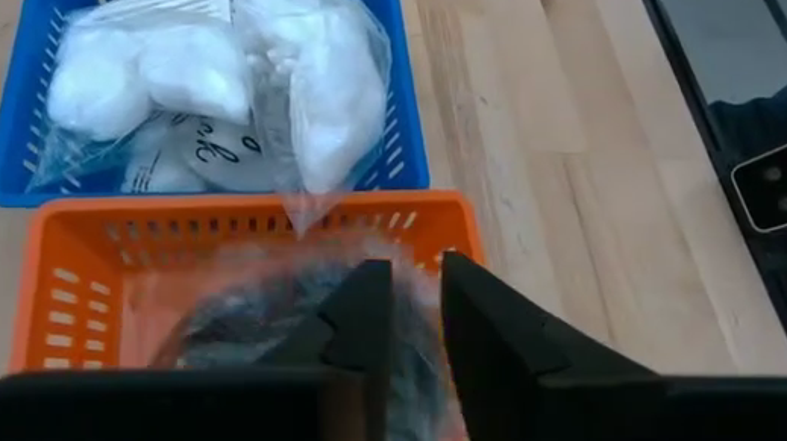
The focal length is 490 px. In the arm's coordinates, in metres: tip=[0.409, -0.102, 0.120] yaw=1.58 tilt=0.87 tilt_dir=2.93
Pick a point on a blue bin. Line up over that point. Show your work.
Blue bin: pixel (14, 131)
Where the gripper would land: (322, 356)
Offset right in the picture: about -0.121 m
Offset up in the picture: about 0.061 m
Picture right, in the arm's axes = (cos(yaw), sin(yaw)) = (cos(1.58), sin(1.58)) = (-0.009, 1.000)
Picture up, in the arm's axes = (-sin(yaw), cos(yaw)) = (-1.000, -0.009)
Move = offset right * picture right + offset up * picture up = -0.121 * (-0.009, 1.000) + 0.061 * (-1.000, -0.009) = (-0.060, -0.122) m
New position = tip + move = (0.409, -0.102) + (-0.060, -0.122) = (0.349, -0.224) m
Distance to move = sqrt((-0.060)^2 + (-0.122)^2) = 0.136 m
Lined up before the move (within 0.02 m)? 0.136 >= 0.02, so no
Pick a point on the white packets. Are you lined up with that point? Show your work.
White packets: pixel (214, 71)
Where the gripper would land: (322, 356)
Offset right in the picture: about -0.056 m
Offset up in the picture: about 0.085 m
Picture right, in the arm's axes = (cos(yaw), sin(yaw)) = (cos(1.58), sin(1.58)) = (-0.009, 1.000)
Picture up, in the arm's axes = (-sin(yaw), cos(yaw)) = (-1.000, -0.009)
Move = offset right * picture right + offset up * picture up = -0.056 * (-0.009, 1.000) + 0.085 * (-1.000, -0.009) = (-0.084, -0.057) m
New position = tip + move = (0.409, -0.102) + (-0.084, -0.057) = (0.325, -0.159) m
Distance to move = sqrt((-0.084)^2 + (-0.057)^2) = 0.102 m
Lined up (within 0.02 m)? 0.102 >= 0.02, so no
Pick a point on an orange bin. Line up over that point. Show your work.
Orange bin: pixel (244, 215)
Where the gripper would land: (322, 356)
Offset right in the picture: about -0.040 m
Offset up in the picture: about 0.039 m
Picture right, in the arm's axes = (cos(yaw), sin(yaw)) = (cos(1.58), sin(1.58)) = (-0.009, 1.000)
Picture up, in the arm's axes = (-sin(yaw), cos(yaw)) = (-1.000, -0.009)
Move = offset right * picture right + offset up * picture up = -0.040 * (-0.009, 1.000) + 0.039 * (-1.000, -0.009) = (-0.039, -0.040) m
New position = tip + move = (0.409, -0.102) + (-0.039, -0.040) = (0.370, -0.142) m
Distance to move = sqrt((-0.039)^2 + (-0.040)^2) = 0.056 m
Lined up before the move (within 0.02 m)? 0.056 >= 0.02, so no
